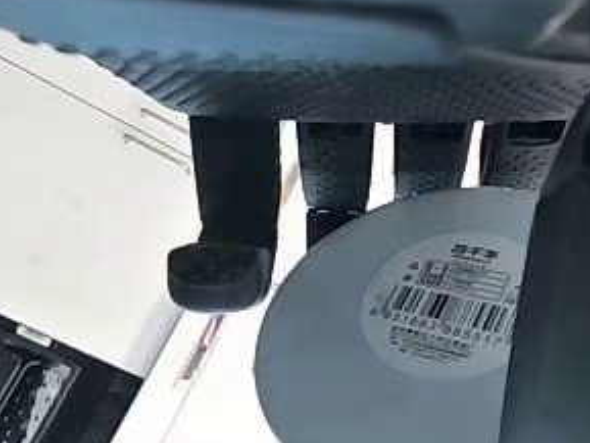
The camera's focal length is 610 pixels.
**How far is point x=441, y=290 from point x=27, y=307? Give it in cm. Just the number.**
117.7

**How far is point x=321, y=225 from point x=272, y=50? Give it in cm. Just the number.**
9.0

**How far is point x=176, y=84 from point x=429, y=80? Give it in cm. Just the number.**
4.1

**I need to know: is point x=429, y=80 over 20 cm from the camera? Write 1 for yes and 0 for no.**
0

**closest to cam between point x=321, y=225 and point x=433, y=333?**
point x=433, y=333

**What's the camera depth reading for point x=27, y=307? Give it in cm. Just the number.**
115.7

